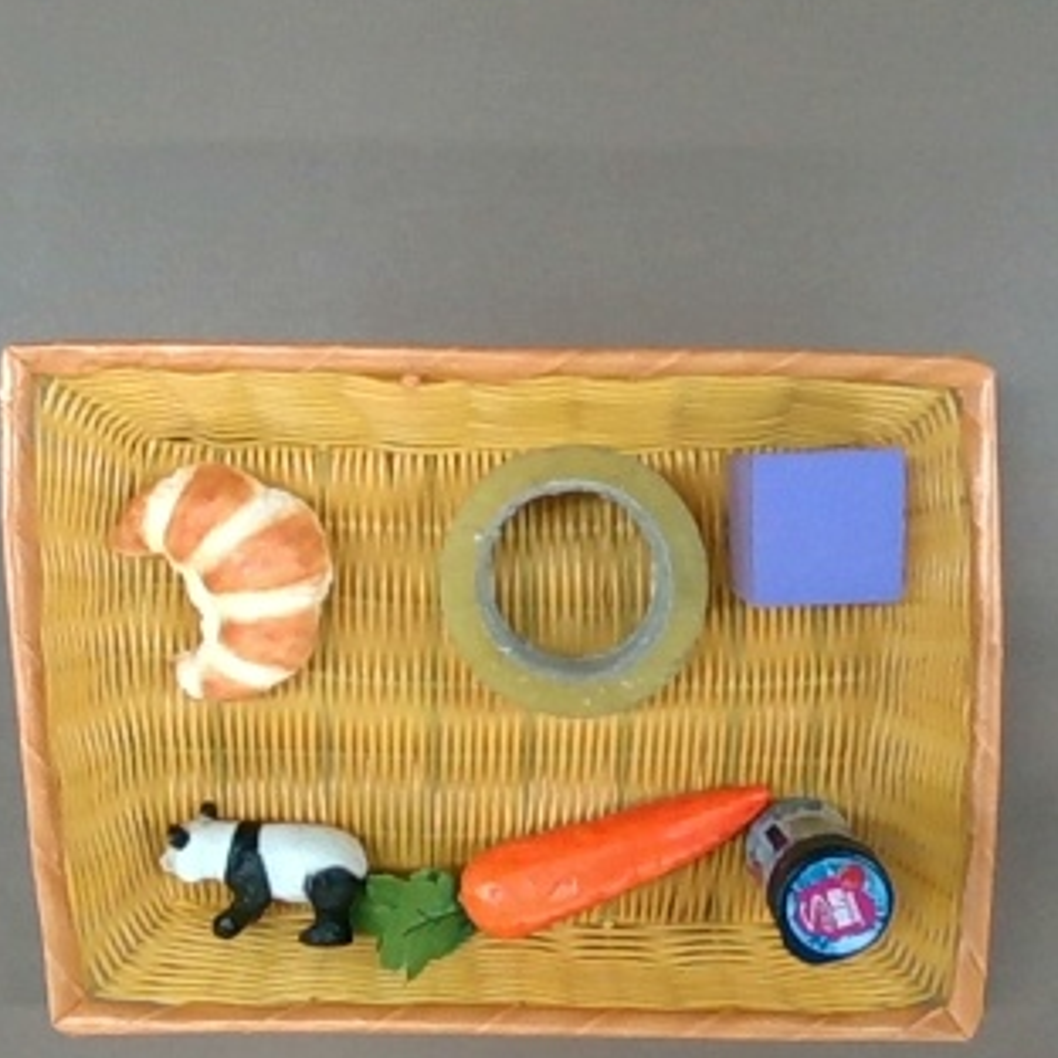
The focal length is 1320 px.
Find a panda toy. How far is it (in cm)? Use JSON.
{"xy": [269, 863], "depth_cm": 57.4}
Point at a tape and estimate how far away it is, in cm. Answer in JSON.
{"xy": [554, 683], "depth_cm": 55.1}
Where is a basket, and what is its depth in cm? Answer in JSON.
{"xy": [856, 707], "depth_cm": 59.5}
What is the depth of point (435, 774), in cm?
60.1
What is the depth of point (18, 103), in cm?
56.4
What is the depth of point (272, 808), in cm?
60.2
